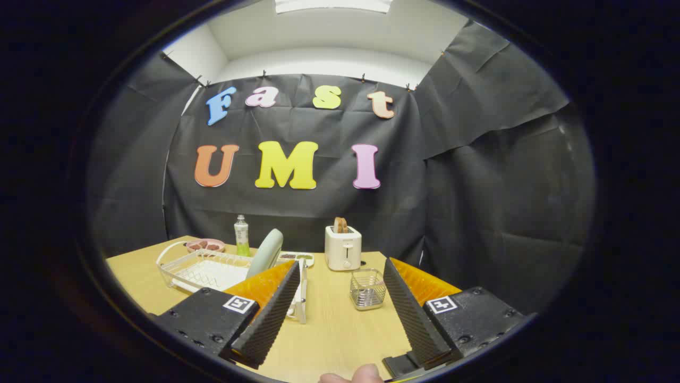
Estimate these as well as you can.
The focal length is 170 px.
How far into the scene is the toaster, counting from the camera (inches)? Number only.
23.2
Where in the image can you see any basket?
column 367, row 289
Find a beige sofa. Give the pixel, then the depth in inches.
Beige sofa not visible
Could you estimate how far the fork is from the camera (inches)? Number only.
Fork not visible
